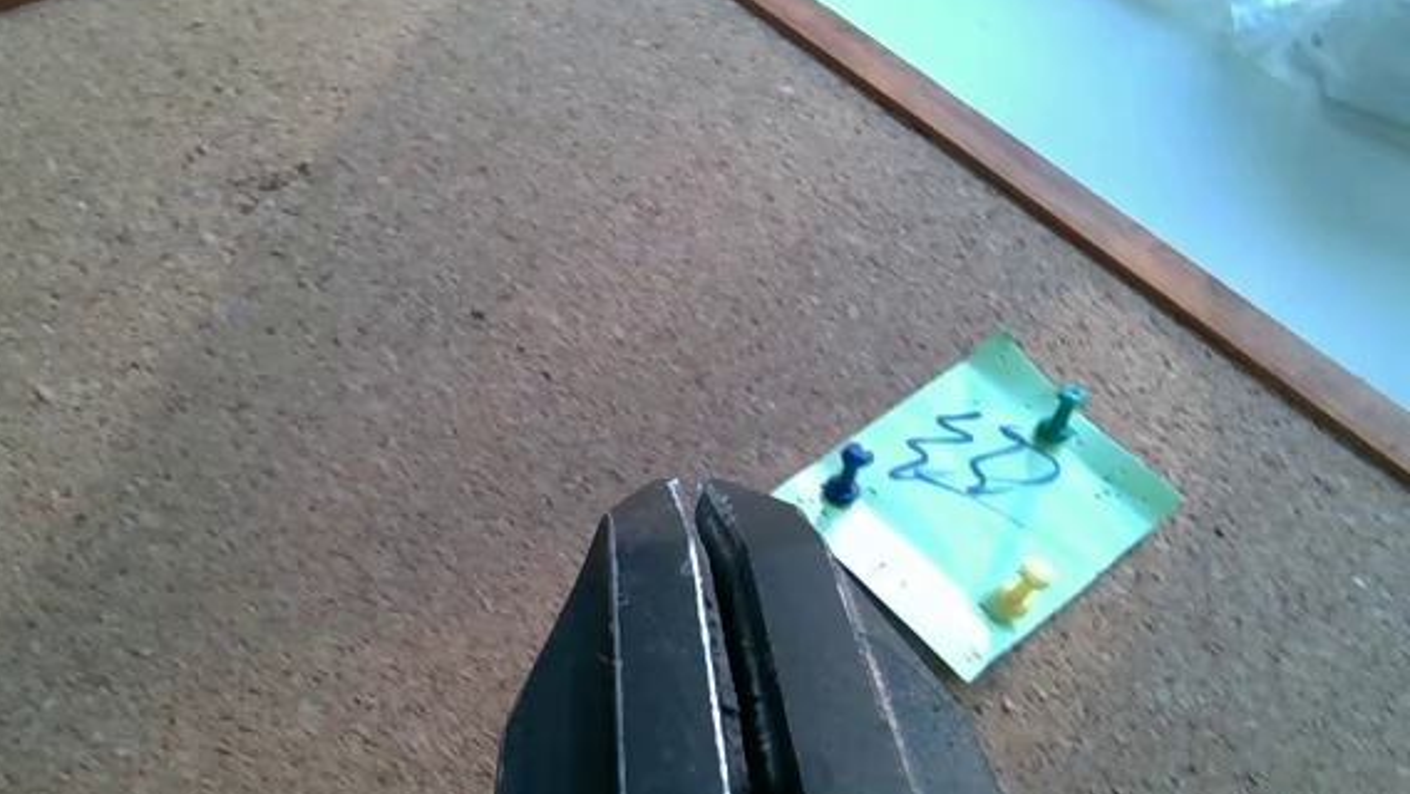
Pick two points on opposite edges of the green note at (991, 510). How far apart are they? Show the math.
True span ≈ 5.4 cm
Opposite edges: (897, 404), (1072, 601)
Span in pixels = √((1072 − 897)² + (601 − 404)²) = 264 px
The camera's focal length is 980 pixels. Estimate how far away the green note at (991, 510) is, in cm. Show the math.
Depth = focal length × true span / span in pixels = 980 × 5.4 / 264 = 20.0 cm
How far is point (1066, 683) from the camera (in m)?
0.18
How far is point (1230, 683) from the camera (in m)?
0.19
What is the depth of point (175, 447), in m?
0.19
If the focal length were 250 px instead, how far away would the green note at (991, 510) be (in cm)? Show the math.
Depth = focal length × true span / span in pixels = 250 × 5.4 / 264 = 5.1 cm
